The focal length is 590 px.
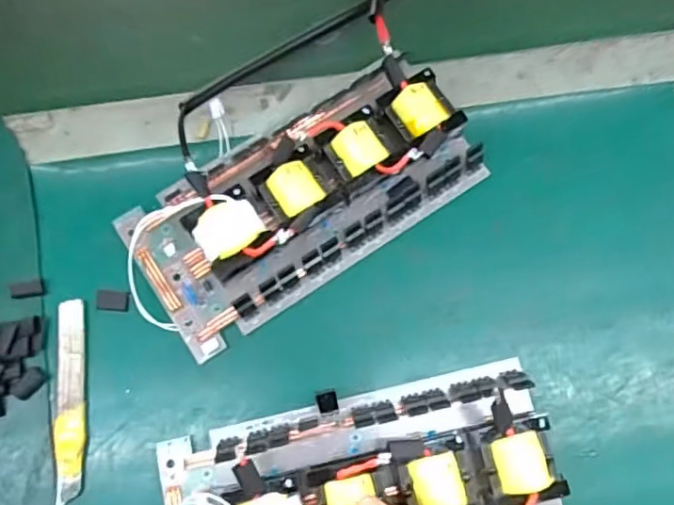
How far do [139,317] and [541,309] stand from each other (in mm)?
327

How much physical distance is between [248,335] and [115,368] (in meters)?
0.109

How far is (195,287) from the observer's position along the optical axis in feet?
1.576

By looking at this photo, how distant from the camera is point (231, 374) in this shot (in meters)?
0.469

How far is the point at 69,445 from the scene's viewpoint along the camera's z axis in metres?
0.451

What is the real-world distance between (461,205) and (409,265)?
0.226 feet

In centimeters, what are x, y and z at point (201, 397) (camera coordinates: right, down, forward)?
(-10.6, 11.4, 46.5)

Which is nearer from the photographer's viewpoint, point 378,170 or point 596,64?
point 378,170

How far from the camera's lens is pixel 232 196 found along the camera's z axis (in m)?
0.458

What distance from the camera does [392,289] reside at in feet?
1.598

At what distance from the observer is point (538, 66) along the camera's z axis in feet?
1.761

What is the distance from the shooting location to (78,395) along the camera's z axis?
46.5 cm

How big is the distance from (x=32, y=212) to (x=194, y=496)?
0.882ft

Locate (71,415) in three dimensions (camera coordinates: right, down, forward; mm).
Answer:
(-206, 127, 459)

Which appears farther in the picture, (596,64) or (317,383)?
(596,64)

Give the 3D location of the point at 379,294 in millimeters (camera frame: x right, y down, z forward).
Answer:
(35, 35, 488)

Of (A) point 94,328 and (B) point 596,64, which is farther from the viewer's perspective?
(B) point 596,64

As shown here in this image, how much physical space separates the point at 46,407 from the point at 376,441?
0.260m

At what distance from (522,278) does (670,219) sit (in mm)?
144

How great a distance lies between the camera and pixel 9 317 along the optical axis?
473 millimetres

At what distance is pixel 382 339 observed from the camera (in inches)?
19.17
